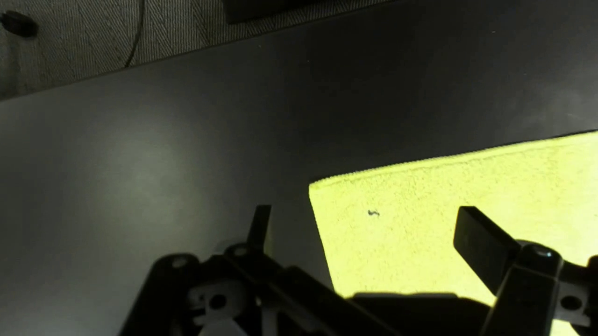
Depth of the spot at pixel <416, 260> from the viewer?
0.278m.
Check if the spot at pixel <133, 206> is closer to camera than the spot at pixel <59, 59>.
Yes.
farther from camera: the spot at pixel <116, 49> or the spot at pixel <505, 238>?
The spot at pixel <116, 49>.
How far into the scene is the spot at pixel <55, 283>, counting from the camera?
0.321m.
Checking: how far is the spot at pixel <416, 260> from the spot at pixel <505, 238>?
0.160m.
